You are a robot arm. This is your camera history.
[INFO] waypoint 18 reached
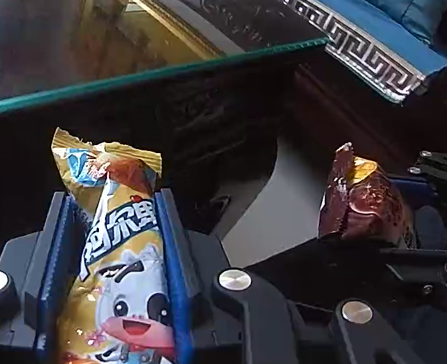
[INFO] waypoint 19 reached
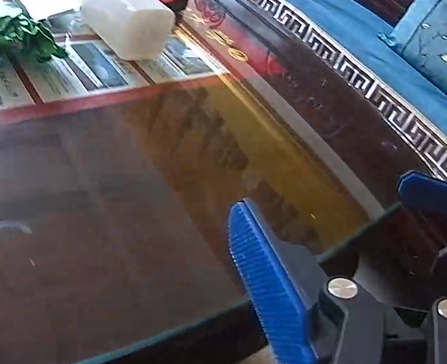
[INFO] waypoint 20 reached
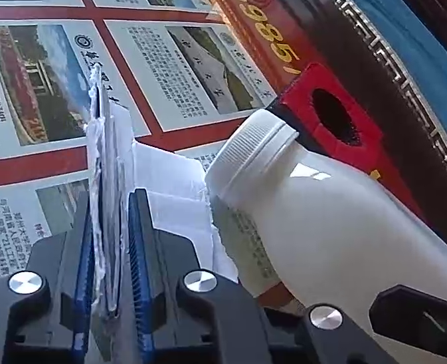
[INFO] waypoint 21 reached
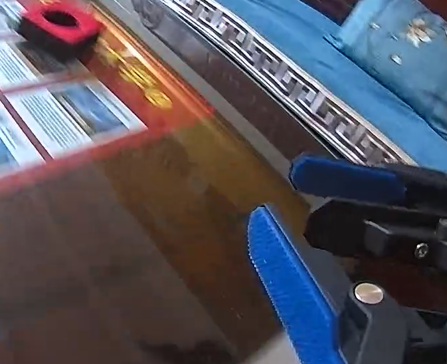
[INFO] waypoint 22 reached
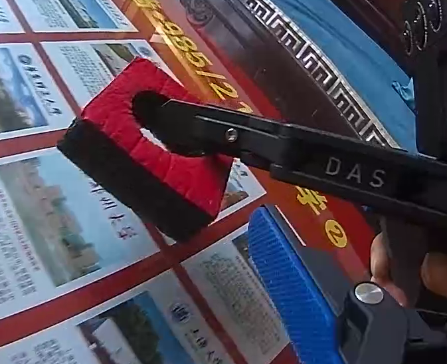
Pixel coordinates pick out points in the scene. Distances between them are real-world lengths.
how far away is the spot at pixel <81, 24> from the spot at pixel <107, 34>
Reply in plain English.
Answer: roughly 0.022 m
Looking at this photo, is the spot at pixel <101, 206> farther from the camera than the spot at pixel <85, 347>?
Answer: yep
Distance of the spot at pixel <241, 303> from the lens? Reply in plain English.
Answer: Its depth is about 0.216 m.
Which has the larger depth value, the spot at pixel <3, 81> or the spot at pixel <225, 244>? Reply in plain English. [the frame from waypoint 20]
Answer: The spot at pixel <225, 244> is further.
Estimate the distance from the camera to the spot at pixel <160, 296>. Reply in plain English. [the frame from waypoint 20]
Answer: That's 0.081 m.
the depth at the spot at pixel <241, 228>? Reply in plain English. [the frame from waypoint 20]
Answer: It's about 0.182 m away.
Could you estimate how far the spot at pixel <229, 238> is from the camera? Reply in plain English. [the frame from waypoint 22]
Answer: The spot at pixel <229, 238> sits about 0.239 m away.
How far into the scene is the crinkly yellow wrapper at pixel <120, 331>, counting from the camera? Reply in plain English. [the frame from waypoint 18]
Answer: Close to 0.083 m.
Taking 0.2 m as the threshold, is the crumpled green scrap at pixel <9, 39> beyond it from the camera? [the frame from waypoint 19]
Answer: yep
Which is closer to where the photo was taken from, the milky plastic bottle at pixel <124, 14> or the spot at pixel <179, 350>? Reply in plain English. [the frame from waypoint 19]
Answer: That would be the spot at pixel <179, 350>.
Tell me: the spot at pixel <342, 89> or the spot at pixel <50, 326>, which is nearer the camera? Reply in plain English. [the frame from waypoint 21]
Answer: Should be the spot at pixel <50, 326>.
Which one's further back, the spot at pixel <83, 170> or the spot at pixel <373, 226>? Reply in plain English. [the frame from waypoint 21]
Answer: I'd go with the spot at pixel <83, 170>.
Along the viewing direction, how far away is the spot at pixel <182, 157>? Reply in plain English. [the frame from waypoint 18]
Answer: The depth is 0.442 m.
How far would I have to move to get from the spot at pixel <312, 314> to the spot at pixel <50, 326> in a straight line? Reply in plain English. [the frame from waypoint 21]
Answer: I get 0.157 m.
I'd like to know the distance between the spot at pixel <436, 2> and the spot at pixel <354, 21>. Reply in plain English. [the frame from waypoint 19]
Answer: My estimate is 0.301 m.
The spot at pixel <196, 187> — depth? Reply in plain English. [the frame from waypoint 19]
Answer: Approximately 0.277 m.
